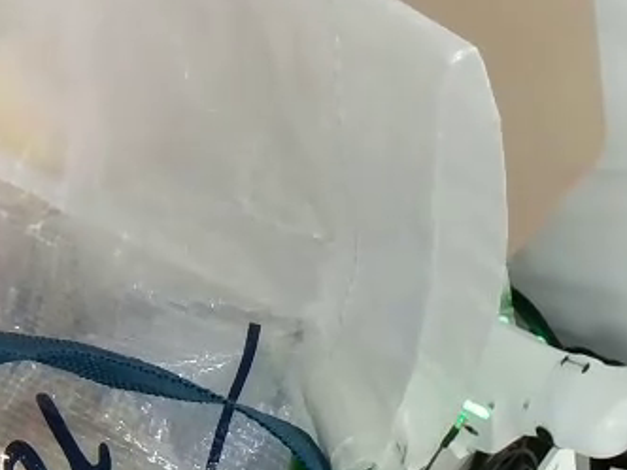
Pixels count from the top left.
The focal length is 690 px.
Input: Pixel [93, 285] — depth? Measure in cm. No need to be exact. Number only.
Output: 18
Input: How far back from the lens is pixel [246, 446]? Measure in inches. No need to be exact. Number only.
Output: 6
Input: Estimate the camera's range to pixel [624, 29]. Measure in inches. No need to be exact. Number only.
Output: 37
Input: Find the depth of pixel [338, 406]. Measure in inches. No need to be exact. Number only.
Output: 5
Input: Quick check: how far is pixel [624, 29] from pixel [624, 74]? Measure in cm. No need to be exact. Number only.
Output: 8
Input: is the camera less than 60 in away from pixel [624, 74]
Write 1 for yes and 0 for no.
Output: 1
